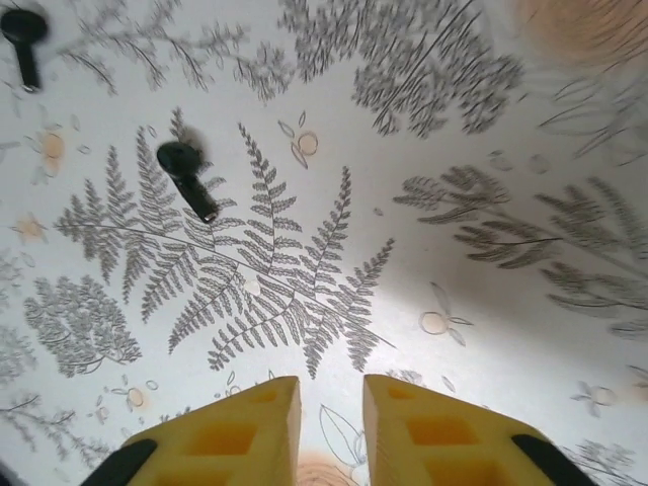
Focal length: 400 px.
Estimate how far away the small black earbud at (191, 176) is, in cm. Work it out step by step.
Actual size ≈ 3.0 cm
Endpoints: (167, 143), (217, 211)
Size in the image = √((217 − 167)² + (211 − 143)²) = 84 px
Distance = focal length × actual size / size in the image = 400 × 3.0 / 84 = 14.3 cm
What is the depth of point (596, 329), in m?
0.114
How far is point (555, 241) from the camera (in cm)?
11.4
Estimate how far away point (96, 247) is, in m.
0.179
